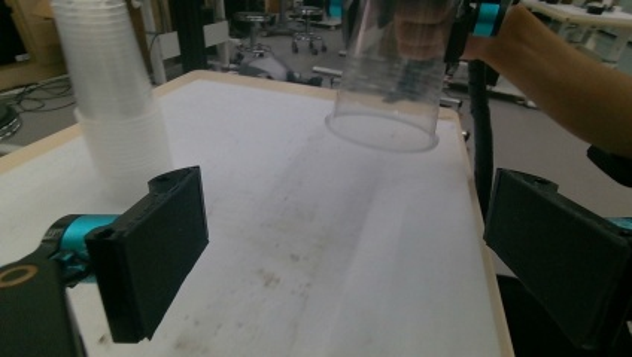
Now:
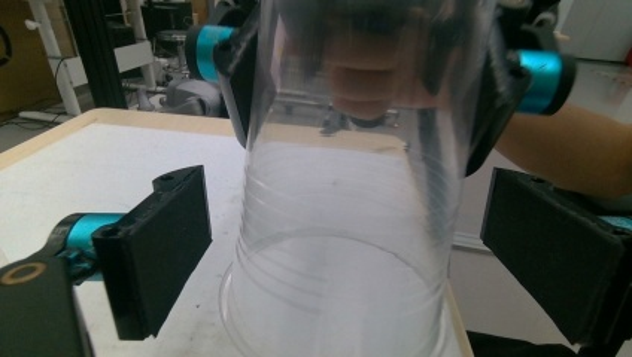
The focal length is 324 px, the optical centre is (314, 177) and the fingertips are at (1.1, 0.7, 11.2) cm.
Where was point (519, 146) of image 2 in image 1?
[555, 101]
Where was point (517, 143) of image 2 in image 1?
[553, 98]
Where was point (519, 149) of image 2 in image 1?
[555, 104]
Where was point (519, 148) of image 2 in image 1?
[555, 102]
